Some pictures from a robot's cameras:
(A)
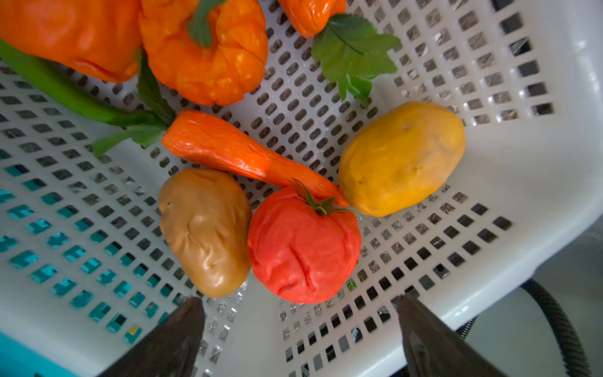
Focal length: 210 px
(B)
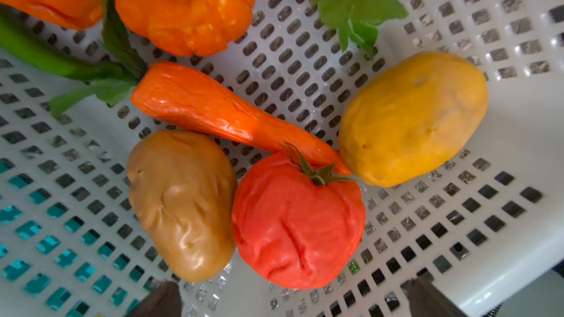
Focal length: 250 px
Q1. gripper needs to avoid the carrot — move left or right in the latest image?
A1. right

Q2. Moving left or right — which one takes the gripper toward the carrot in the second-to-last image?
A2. left

